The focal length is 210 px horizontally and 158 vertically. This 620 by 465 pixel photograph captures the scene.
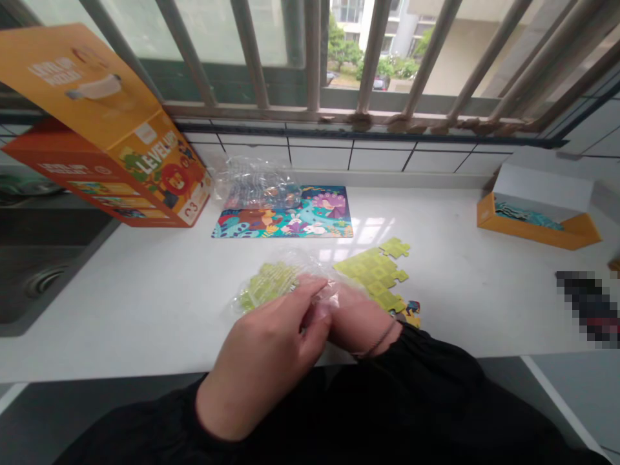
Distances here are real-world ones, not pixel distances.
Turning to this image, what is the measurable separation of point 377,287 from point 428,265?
0.430ft

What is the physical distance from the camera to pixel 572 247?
416 millimetres

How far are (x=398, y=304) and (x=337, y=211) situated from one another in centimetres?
30.8

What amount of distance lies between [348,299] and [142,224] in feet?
1.585

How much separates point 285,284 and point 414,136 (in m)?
0.499

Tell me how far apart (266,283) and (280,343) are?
0.490 feet

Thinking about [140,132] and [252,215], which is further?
[252,215]

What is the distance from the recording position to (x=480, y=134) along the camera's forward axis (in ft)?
1.432

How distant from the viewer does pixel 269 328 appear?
0.605 ft

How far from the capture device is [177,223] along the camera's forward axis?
47.5 cm

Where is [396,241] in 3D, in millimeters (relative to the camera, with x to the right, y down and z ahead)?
(198, 28, 452)

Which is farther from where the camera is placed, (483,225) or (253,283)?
(483,225)

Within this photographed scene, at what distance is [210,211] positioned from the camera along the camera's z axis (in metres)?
0.521

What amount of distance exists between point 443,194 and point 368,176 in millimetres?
235

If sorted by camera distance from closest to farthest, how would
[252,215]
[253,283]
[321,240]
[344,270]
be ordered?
[253,283]
[344,270]
[321,240]
[252,215]

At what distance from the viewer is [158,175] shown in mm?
392

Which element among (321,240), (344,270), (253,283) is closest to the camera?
(253,283)

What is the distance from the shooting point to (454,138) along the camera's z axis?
451mm

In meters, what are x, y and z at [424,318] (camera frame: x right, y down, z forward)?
(0.200, 0.200, 0.337)

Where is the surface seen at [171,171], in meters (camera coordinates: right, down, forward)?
(-0.258, -0.154, 0.426)

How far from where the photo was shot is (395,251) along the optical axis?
431mm

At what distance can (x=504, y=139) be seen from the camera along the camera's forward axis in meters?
0.439

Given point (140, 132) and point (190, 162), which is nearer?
point (140, 132)
